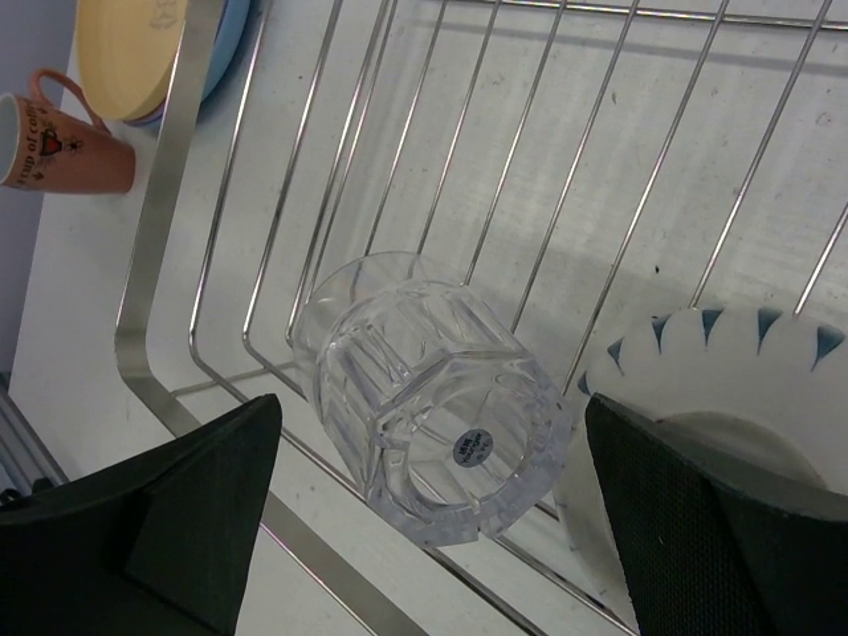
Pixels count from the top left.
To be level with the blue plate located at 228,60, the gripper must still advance 11 in.
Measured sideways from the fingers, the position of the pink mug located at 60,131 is 11 in to the left.
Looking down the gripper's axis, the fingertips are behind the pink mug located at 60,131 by 11 in.
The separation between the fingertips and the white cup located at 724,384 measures 3 in.
